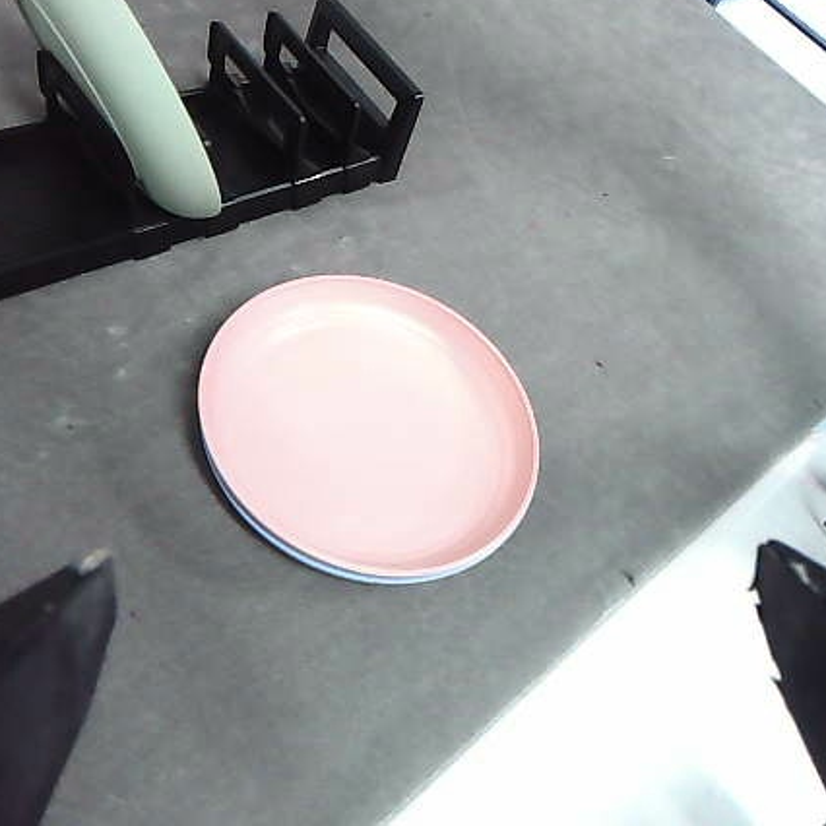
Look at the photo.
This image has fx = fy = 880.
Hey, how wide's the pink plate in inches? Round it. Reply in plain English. Somewhere near 8 inches.
